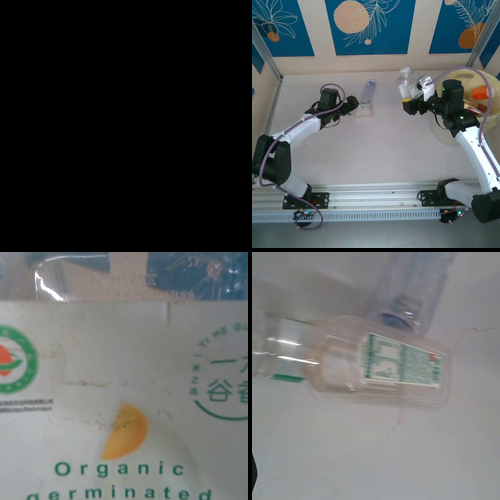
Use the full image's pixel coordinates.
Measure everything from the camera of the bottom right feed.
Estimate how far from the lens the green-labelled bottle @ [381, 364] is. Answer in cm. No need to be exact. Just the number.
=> 18
